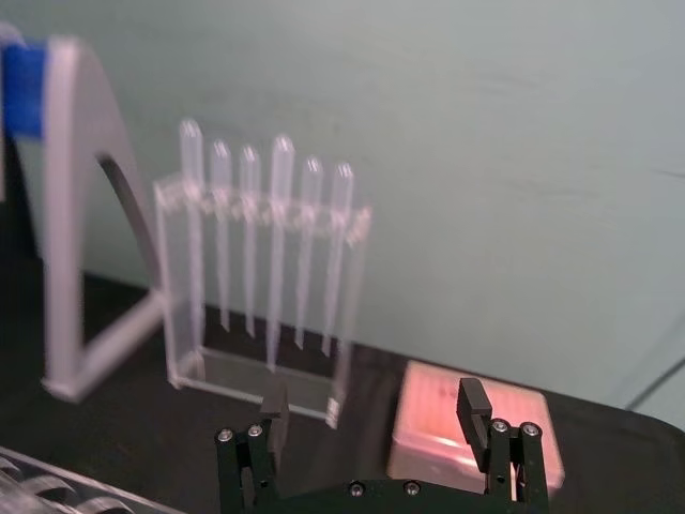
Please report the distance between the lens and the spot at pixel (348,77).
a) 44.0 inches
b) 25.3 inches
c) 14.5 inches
b) 25.3 inches
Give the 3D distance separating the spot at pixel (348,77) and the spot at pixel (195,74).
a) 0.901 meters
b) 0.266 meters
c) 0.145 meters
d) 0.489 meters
b) 0.266 meters
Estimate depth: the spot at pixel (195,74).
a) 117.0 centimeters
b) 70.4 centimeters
b) 70.4 centimeters
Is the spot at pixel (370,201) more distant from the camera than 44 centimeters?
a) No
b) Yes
b) Yes
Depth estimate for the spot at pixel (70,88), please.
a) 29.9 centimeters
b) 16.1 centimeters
a) 29.9 centimeters
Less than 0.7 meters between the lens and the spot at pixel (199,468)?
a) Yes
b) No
a) Yes
